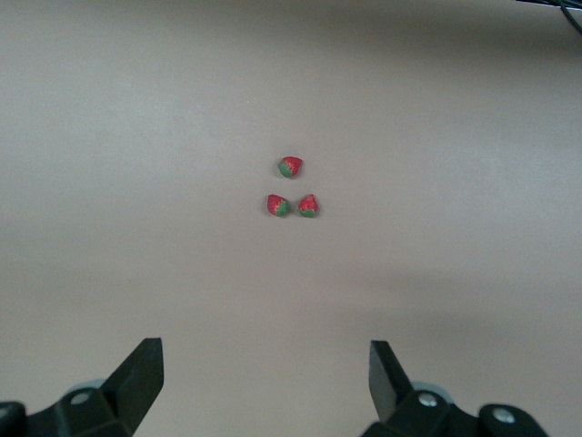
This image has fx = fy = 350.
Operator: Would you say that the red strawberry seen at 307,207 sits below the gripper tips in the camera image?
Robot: no
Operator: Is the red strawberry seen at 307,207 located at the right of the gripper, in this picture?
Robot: yes
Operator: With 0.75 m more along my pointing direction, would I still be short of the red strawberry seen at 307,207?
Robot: no
